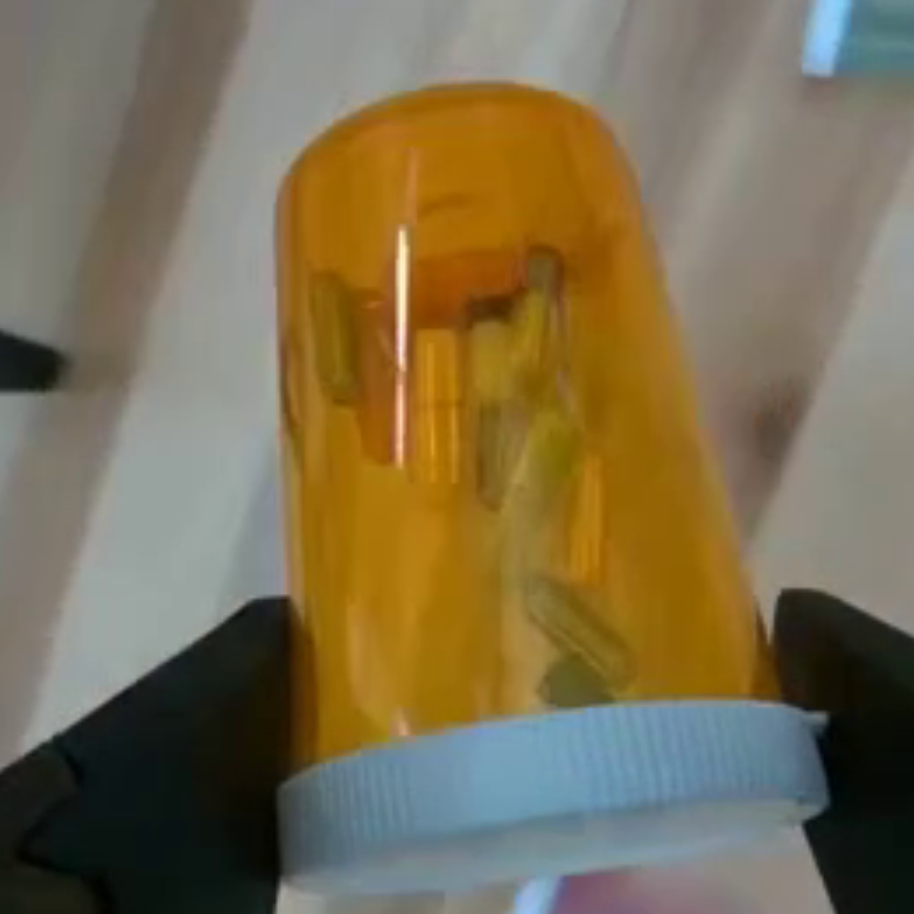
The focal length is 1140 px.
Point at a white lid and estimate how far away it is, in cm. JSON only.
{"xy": [621, 786], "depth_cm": 7.7}
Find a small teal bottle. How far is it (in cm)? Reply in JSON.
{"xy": [901, 22], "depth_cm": 26.0}
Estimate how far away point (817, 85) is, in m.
0.280
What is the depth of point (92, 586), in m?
0.332
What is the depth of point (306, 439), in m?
0.103
